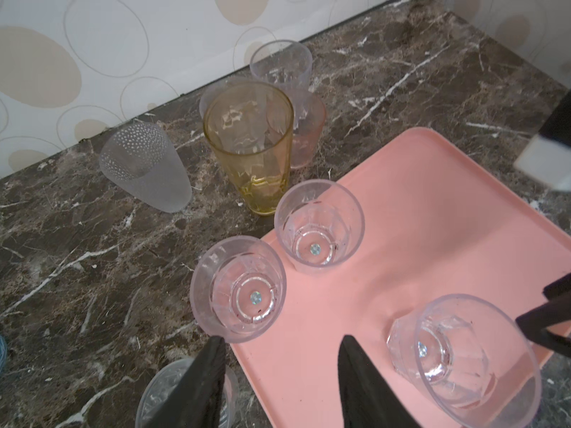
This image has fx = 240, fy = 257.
Operator: Depth comparison between the point at x=365, y=181 and the point at x=543, y=127: which is farther?
(a) the point at x=365, y=181
(b) the point at x=543, y=127
Robot: (a)
Operator: Which is at less depth: the point at x=357, y=240 or the point at x=5, y=217?
(a) the point at x=357, y=240
(b) the point at x=5, y=217
Robot: (a)
Operator: depth from camera for the point at x=20, y=201
(a) 17 centimeters
(b) 76 centimeters
(c) 36 centimeters
Robot: (c)
Operator: What is the depth separation between the point at x=106, y=262 and the point at x=100, y=79, the farther of the two?
(a) 7 centimeters
(b) 3 centimeters
(c) 10 centimeters
(d) 5 centimeters
Robot: (a)
Operator: Distance from the point at x=100, y=79 to the point at x=20, y=201?
(a) 62 centimeters
(b) 104 centimeters
(c) 22 centimeters
(d) 37 centimeters
Robot: (c)
Operator: Measure the point at x=357, y=240 to the point at x=365, y=181, straight line.
(a) 15 centimeters
(b) 8 centimeters
Robot: (a)
